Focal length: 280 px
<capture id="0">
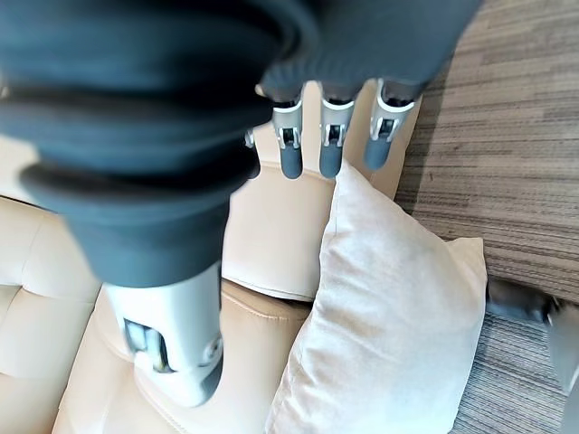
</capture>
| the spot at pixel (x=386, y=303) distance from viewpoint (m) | 0.35 |
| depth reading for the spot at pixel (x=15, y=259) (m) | 0.72 |
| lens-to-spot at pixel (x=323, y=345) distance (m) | 0.35 |
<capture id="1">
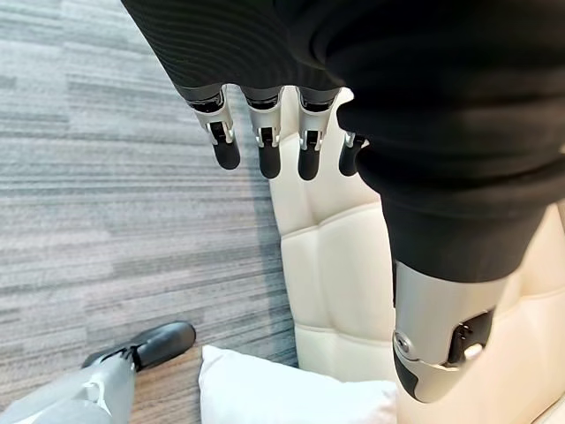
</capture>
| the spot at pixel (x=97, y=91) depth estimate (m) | 0.57 |
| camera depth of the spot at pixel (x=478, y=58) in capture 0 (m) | 0.64 |
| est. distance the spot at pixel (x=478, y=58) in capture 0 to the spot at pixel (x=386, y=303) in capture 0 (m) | 0.65 |
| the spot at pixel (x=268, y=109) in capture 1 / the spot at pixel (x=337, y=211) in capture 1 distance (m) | 0.29 |
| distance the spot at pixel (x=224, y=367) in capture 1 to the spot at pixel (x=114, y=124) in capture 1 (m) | 0.54 |
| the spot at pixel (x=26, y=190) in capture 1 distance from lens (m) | 0.50 |
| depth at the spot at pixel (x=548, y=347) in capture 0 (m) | 0.46 |
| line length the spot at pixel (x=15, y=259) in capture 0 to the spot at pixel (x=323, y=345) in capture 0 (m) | 0.81 |
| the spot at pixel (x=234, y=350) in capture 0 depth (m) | 0.40 |
